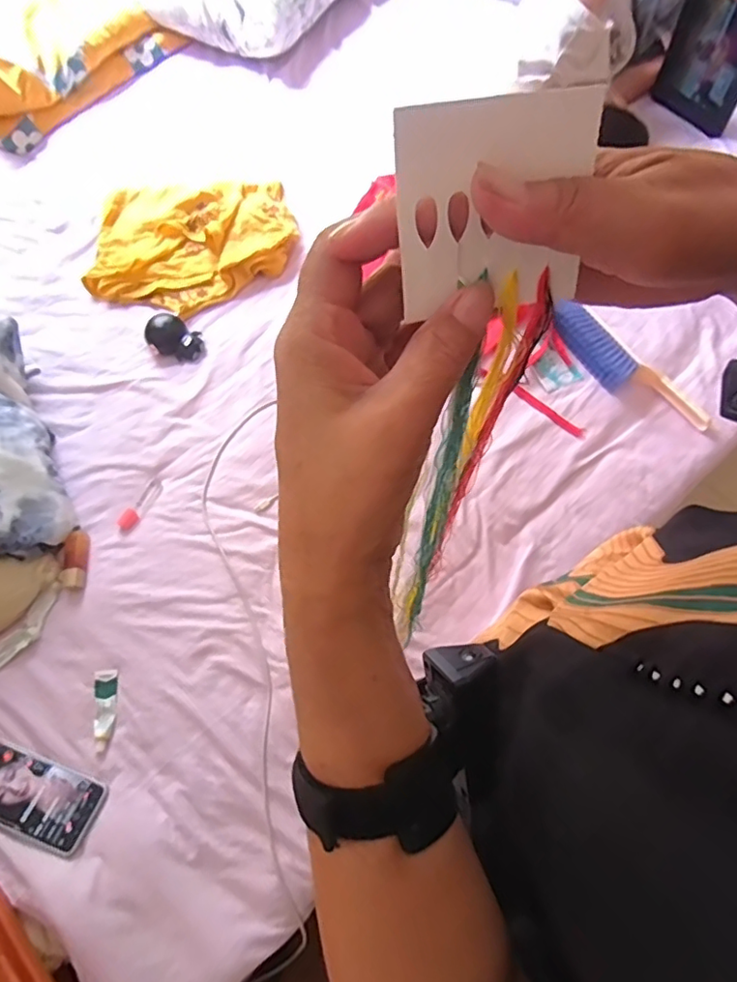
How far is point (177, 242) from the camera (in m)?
0.947
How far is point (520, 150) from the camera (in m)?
0.182
